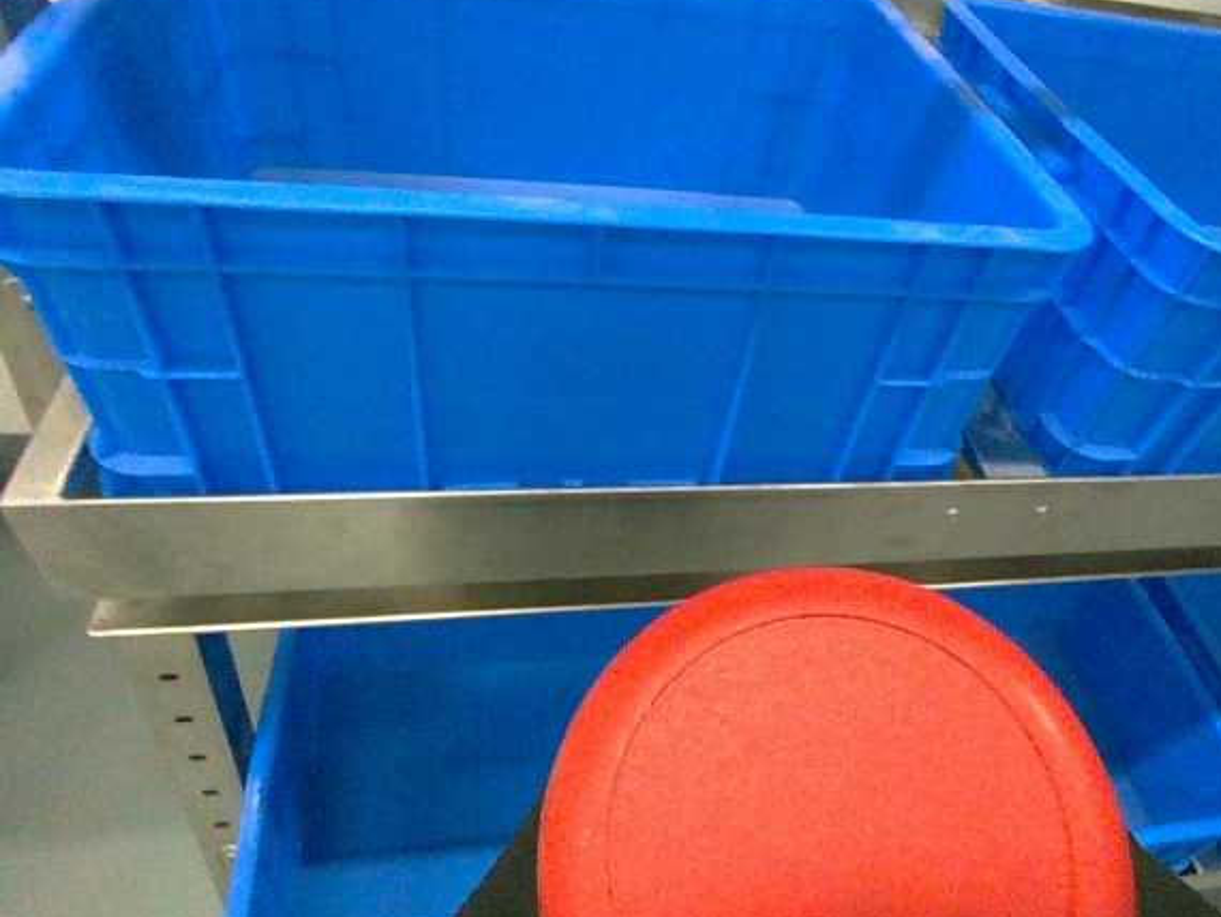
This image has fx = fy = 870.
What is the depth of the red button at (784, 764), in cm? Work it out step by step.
Real size ≈ 4.4 cm
Edge pixels: (555, 764), (1104, 764)
Size in the image = 1104 - 555 = 549 px
Depth = focal length * real size / size in the image = 870 * 4.4 / 549 = 7.0 cm
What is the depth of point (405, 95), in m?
0.560
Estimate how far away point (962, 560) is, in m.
0.516
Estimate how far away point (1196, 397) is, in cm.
45.0
